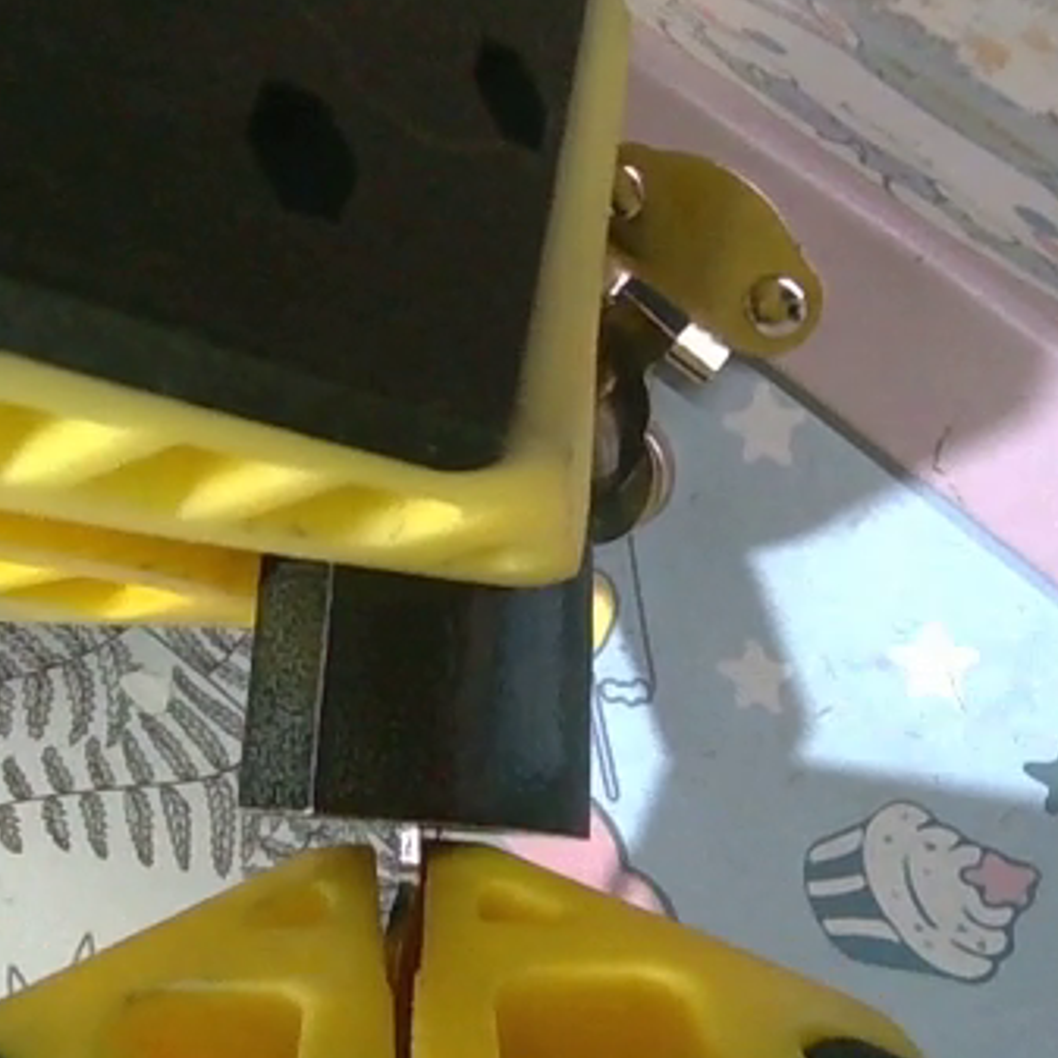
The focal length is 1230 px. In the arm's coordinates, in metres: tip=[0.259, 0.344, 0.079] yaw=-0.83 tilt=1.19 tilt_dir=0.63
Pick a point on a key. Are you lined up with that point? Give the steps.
Key: at (412, 852)
Where the gripper would land if it went straight down: (401, 911)
Offset right in the image: about -0.001 m
Offset up in the image: about 0.000 m
Image right, in the arm's axes = (cos(yaw), sin(yaw)) = (cos(-0.83), sin(-0.83)) = (0.675, -0.738)
Image up, in the arm's axes = (-sin(yaw), cos(yaw)) = (0.738, 0.675)
Move = offset right * image right + offset up * image up = -0.001 * (0.675, -0.738) + 0.000 * (0.738, 0.675) = (-0.001, 0.001) m
New position = tip + move = (0.259, 0.344) + (-0.001, 0.001) = (0.258, 0.345) m
Distance to move = sqrt((-0.001)^2 + 0.001^2) = 0.001 m
Lined up (within 0.02 m)? 0.001 < 0.02, so yes
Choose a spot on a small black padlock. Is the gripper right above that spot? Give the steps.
Small black padlock: at (425, 698)
Where the gripper would land if it went straight down: (401, 911)
Offset right in the image: about -0.004 m
Offset up in the image: about 0.005 m
Image right, in the arm's axes = (cos(yaw), sin(yaw)) = (cos(-0.83), sin(-0.83)) = (0.675, -0.738)
Image up, in the arm's axes = (-sin(yaw), cos(yaw)) = (0.738, 0.675)
Move = offset right * image right + offset up * image up = -0.004 * (0.675, -0.738) + 0.005 * (0.738, 0.675) = (0.001, 0.006) m
New position = tip + move = (0.259, 0.344) + (0.001, 0.006) = (0.260, 0.350) m
Distance to move = sqrt(0.001^2 + 0.006^2) = 0.006 m
Lined up (within 0.02 m)? 0.006 < 0.02, so yes
